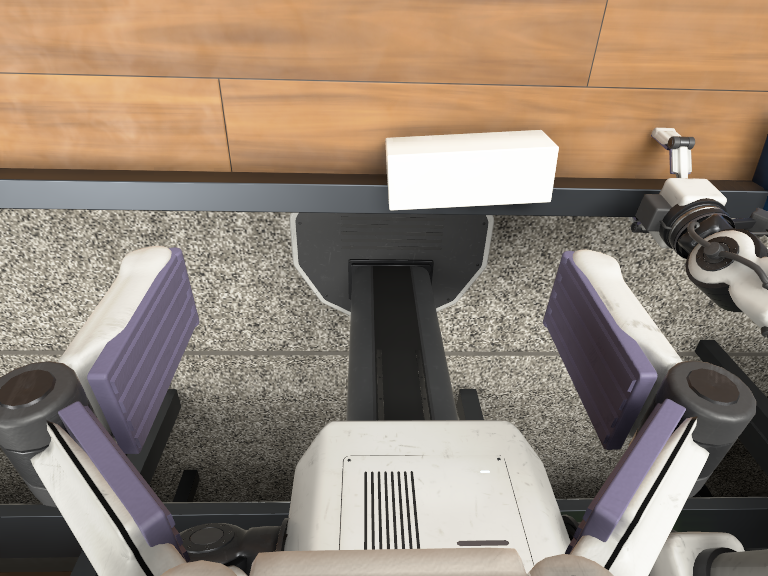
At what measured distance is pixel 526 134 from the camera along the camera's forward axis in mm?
630

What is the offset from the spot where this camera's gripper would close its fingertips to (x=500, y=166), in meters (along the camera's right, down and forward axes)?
(0.140, -0.143, 0.461)

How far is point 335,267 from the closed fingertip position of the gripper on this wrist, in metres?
1.300

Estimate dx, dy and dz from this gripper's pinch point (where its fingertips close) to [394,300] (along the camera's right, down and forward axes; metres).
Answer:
(0.029, 0.032, 1.131)

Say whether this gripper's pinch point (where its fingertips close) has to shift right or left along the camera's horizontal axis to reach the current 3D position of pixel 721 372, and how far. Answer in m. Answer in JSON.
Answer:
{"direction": "right", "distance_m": 0.067}

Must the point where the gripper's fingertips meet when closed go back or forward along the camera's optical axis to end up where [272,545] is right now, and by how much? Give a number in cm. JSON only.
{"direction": "forward", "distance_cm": 40.5}

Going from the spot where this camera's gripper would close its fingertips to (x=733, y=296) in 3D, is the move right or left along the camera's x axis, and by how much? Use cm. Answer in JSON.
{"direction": "right", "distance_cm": 33.4}

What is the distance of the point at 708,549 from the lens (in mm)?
503

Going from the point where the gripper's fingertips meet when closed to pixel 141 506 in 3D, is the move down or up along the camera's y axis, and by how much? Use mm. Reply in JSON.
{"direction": "down", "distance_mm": 32}

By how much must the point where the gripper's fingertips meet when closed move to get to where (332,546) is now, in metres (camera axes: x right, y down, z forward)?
(-0.052, 0.275, 0.400)

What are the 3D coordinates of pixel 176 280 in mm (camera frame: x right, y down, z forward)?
(-50, -2, 122)

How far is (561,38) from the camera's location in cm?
58.7

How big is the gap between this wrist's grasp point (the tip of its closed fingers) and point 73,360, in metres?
0.071

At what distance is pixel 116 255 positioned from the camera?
1674 millimetres

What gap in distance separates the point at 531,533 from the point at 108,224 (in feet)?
5.105

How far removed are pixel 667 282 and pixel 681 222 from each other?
1412 millimetres

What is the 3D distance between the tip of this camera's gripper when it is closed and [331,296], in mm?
1354

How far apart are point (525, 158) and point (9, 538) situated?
1837mm

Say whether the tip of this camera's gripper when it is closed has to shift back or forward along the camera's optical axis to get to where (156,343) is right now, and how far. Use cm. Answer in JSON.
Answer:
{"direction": "back", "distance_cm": 2.5}

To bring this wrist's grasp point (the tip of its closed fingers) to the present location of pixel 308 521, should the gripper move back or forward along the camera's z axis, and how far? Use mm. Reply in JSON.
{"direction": "forward", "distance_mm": 430}
